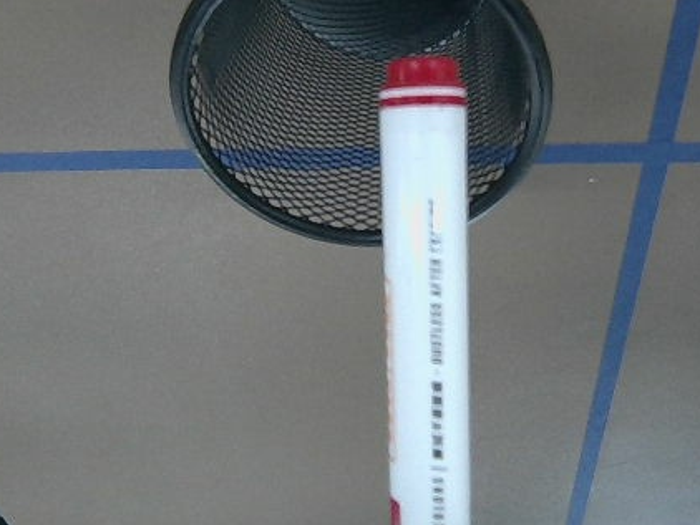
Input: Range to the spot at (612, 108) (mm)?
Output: 295 millimetres
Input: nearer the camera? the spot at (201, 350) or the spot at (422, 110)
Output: the spot at (422, 110)
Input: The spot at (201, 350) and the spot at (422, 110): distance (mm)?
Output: 337 millimetres
